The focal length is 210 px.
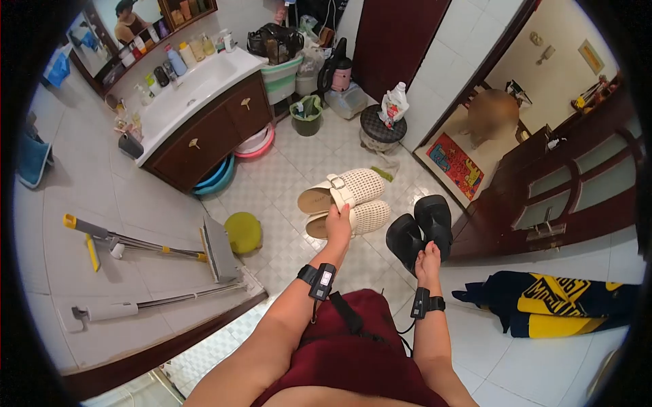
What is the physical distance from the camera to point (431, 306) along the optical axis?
1.330 ft

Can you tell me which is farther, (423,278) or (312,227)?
(312,227)

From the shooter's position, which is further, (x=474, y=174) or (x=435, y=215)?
(x=474, y=174)

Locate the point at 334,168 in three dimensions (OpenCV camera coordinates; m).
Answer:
(0.011, -0.296, 1.537)

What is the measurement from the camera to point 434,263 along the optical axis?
0.49 meters

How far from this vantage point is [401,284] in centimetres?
126.0

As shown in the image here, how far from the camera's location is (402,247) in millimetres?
609

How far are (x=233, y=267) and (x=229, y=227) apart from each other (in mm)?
505

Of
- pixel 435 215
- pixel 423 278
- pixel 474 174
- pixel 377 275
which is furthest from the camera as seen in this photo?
pixel 474 174

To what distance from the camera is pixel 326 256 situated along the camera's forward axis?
1.453ft

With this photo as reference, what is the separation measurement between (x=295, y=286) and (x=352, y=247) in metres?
1.06

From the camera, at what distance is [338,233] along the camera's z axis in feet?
1.53

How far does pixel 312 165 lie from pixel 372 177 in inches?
40.87

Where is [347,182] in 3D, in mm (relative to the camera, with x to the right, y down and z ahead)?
(37, -68, 546)

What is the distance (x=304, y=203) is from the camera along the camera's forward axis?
1.886 ft

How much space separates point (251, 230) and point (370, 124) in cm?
105.7

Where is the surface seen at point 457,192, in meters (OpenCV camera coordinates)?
(0.990, -0.133, 1.469)

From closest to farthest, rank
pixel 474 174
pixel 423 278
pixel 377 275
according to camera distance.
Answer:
pixel 423 278 → pixel 377 275 → pixel 474 174

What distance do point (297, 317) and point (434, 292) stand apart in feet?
1.03

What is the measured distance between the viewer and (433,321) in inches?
14.47

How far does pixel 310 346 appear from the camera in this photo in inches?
10.80

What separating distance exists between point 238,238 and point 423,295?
121.0 centimetres

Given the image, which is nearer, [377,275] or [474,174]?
[377,275]
